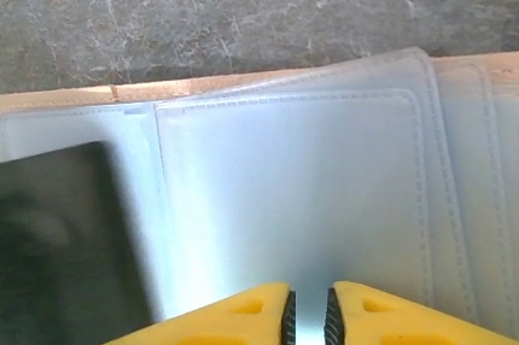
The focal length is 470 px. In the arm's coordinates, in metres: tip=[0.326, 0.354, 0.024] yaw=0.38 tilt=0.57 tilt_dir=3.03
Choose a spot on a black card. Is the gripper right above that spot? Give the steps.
Black card: at (33, 280)
Spot straight below the gripper: (319, 297)
Gap right in the picture ≈ -0.060 m
Gap up in the picture ≈ -0.003 m
Picture right, in the arm's axes = (cos(yaw), sin(yaw)) = (cos(0.38), sin(0.38)) = (0.929, 0.371)
Picture up, in the arm's axes = (-sin(yaw), cos(yaw)) = (-0.371, 0.929)
Move = gap right × picture right + gap up × picture up = -0.060 × (0.929, 0.371) + (-0.003) × (-0.371, 0.929) = (-0.055, -0.025) m
New position = tip + move = (0.326, 0.354) + (-0.055, -0.025) = (0.271, 0.329) m
Length of the move = √((-0.055)² + (-0.025)²) = 0.060 m
Lined up (within 0.02 m)? 0.060 ≥ 0.02, so no
